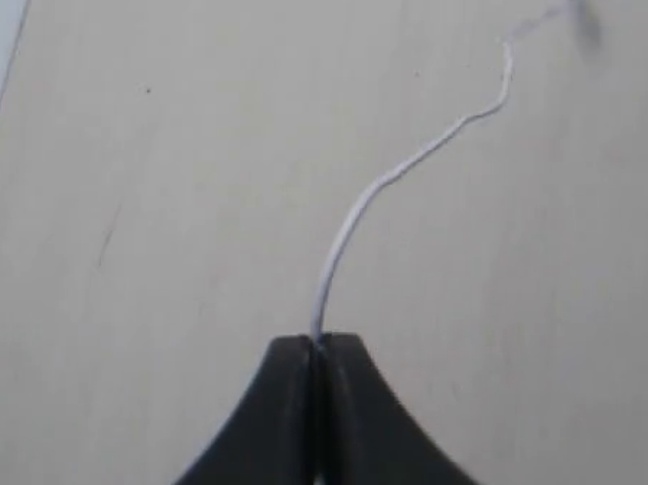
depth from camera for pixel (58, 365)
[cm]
48.3 centimeters
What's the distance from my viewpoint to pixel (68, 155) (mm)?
524 millimeters
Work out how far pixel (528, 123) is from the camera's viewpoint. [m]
0.413 meters
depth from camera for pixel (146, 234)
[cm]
48.4 centimeters
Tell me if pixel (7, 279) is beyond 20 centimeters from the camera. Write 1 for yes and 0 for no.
1
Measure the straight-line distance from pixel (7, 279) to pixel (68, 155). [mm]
100 millimeters
